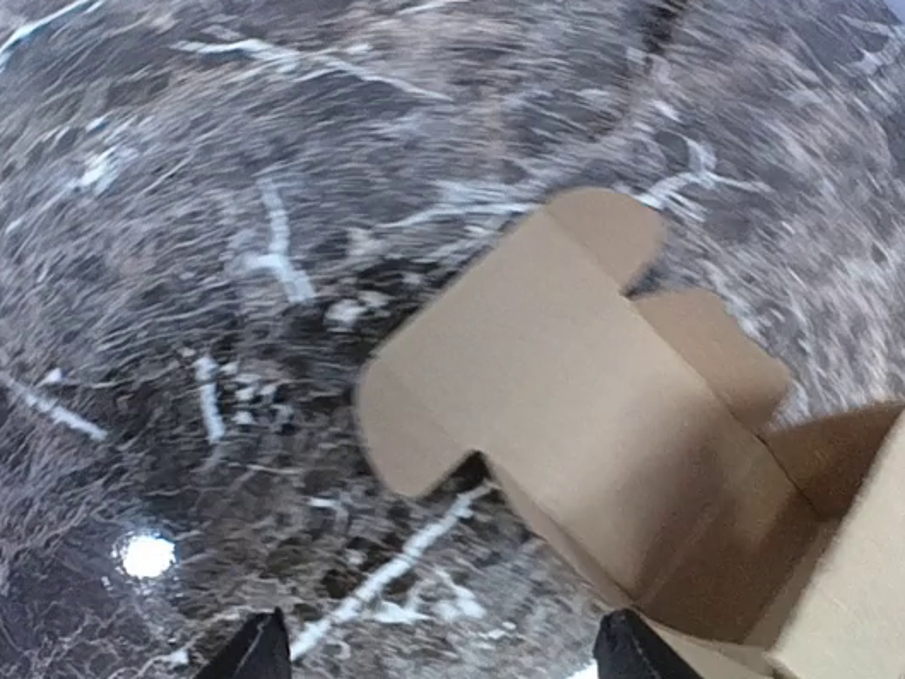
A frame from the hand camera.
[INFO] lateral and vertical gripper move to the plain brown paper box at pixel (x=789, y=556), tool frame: 17 cm right / 11 cm down.
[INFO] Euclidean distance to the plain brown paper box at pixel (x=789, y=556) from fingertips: 23 cm.
